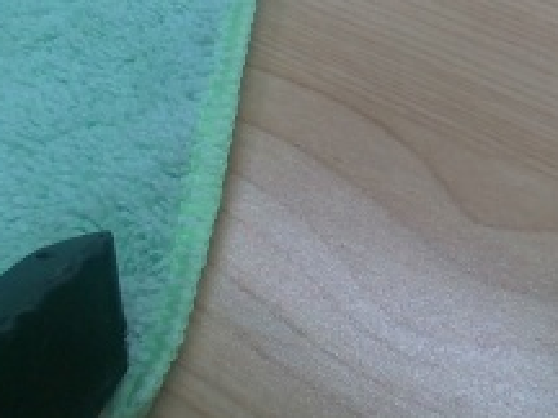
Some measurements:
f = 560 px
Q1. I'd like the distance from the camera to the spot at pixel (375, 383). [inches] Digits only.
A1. 3.7

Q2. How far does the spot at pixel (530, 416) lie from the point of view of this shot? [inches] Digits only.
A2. 3.5

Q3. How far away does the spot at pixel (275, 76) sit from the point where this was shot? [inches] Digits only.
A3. 4.9

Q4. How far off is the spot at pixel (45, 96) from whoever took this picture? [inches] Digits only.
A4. 4.3

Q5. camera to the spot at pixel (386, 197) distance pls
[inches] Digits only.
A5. 4.3

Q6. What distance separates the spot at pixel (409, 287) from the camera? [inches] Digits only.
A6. 4.0

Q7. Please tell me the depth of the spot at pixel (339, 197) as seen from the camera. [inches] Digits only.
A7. 4.3

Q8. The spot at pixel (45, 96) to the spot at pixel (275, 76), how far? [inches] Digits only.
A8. 1.8

